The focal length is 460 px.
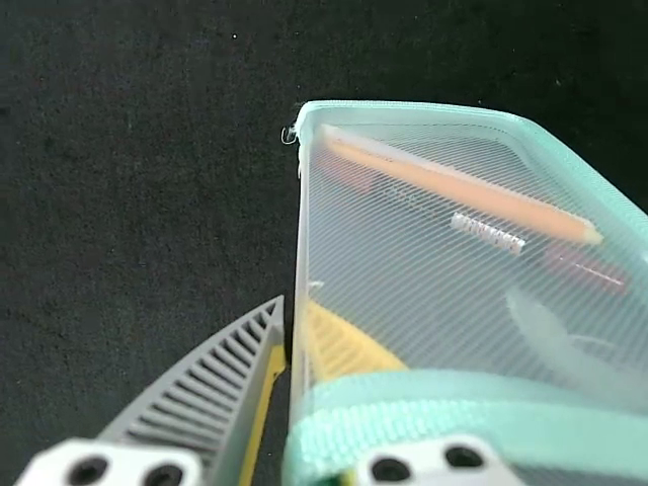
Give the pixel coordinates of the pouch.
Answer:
(446,253)

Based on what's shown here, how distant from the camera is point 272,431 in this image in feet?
0.85

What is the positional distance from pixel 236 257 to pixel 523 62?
178 millimetres

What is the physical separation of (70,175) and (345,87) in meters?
0.15

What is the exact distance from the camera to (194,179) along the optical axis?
244 millimetres

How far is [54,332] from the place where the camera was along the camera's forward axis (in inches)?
10.31

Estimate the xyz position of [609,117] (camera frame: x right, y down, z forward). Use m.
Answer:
(0.150, -0.060, 0.234)

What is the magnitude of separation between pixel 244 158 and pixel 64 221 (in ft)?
0.34

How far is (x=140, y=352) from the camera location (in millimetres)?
263

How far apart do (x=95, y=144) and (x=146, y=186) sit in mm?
33

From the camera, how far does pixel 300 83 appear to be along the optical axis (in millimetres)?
233

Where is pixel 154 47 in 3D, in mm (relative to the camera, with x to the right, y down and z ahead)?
(-79, -94, 231)

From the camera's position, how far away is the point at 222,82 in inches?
9.20

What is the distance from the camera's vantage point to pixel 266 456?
26.7 centimetres

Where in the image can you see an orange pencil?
(456, 187)

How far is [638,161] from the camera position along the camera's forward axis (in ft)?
0.78
